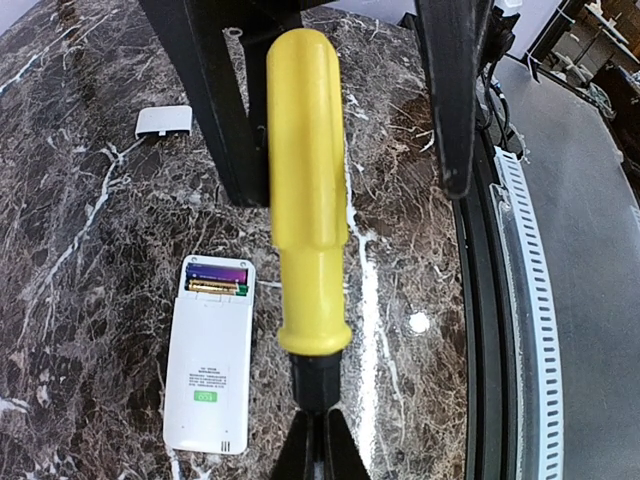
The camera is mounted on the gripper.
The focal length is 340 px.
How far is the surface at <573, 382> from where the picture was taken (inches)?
~10.5 in

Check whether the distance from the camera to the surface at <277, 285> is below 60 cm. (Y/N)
Y

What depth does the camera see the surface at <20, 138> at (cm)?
~26.3 cm

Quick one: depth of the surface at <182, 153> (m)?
~0.294 m

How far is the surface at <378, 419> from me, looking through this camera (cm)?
~22.7 cm

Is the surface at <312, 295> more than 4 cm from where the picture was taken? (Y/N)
Y

